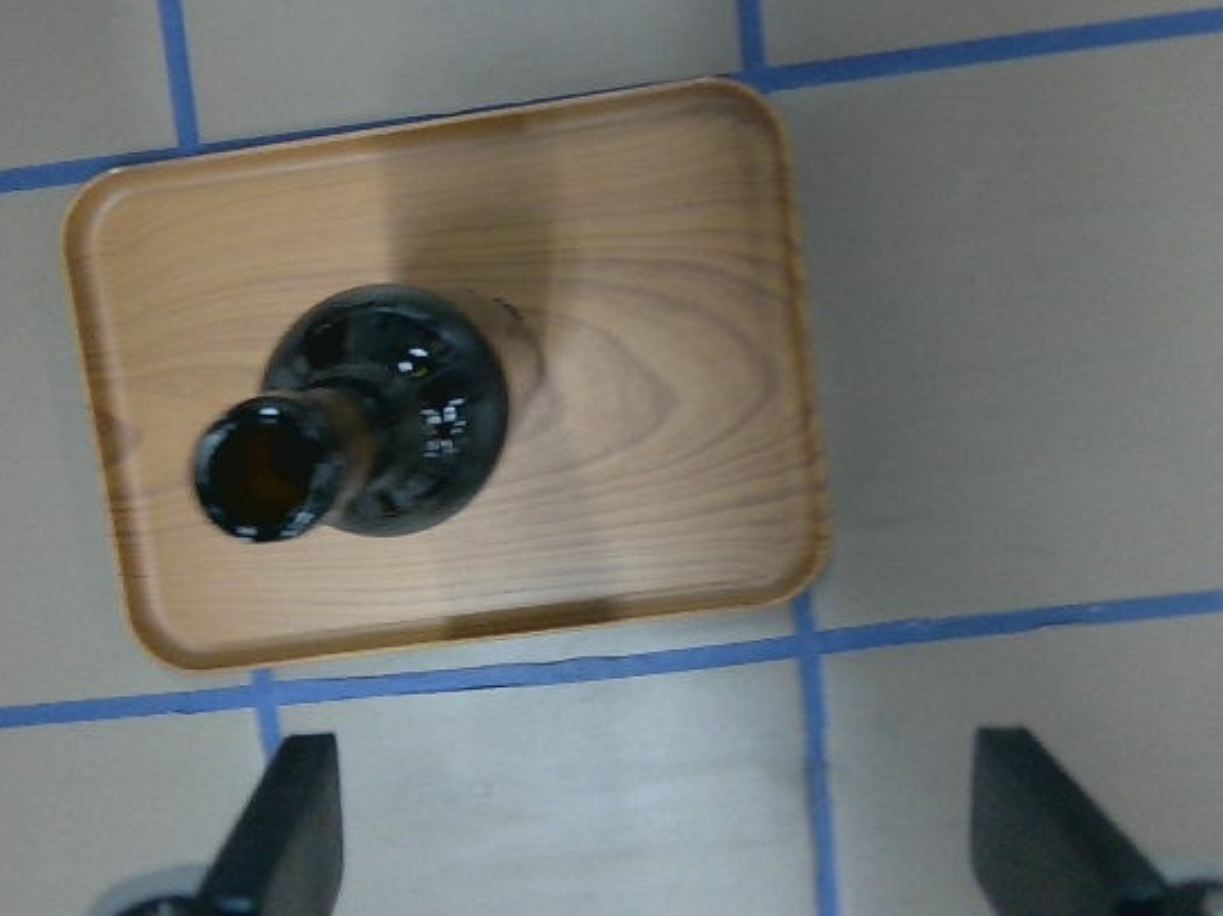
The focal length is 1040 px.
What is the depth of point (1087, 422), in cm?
44.1
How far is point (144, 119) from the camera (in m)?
0.449
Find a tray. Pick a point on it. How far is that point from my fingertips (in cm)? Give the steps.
Where the fingertips would meet: at (648, 754), depth ≈ 16.0 cm
Tray: at (655, 489), depth ≈ 45.1 cm
Ahead = object depth − fingertip depth = 45.1 − 16.0 = 29.1 cm
Right of the fingertips ≈ 2.4 cm
Down from the fingertips ≈ -0.9 cm
Total distance = √(ahead² + right² + down²) = √(29.1² + 2.4² + (-0.9)²) = 29.2 cm
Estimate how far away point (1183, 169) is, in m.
0.429
